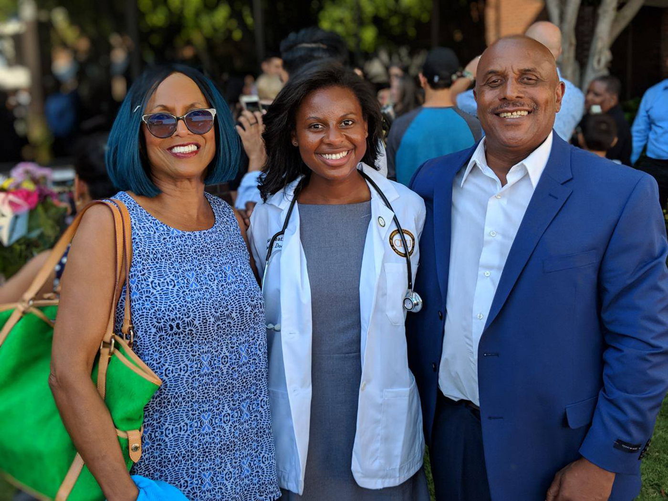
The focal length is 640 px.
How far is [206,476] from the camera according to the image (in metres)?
2.08

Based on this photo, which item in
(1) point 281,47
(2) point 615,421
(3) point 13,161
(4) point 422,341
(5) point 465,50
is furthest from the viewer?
(5) point 465,50

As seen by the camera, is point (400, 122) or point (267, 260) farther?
point (400, 122)

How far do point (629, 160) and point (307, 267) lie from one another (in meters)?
5.91

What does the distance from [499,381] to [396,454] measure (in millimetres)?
562

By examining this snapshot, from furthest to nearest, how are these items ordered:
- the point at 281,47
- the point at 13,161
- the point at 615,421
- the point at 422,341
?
the point at 13,161
the point at 281,47
the point at 422,341
the point at 615,421

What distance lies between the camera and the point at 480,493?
237 centimetres

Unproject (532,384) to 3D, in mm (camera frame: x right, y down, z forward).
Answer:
(648, 439, 2102)

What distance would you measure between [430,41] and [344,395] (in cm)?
1308

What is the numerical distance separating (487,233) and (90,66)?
1124 centimetres

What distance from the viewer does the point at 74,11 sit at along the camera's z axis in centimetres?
1157

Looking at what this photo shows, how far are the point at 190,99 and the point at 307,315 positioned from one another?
0.86 meters

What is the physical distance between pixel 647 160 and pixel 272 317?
18.2 feet

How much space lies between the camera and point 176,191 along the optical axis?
86.7 inches

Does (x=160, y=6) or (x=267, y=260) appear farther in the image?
(x=160, y=6)

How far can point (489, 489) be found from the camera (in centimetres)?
233

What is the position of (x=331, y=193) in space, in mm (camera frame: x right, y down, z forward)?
(-11, -228, 2590)

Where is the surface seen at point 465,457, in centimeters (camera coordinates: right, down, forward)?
(49, 77, 238)

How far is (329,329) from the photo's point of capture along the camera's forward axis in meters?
2.43

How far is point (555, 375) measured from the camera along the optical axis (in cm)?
207

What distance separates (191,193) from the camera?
7.34 ft

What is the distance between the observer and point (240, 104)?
5137 mm
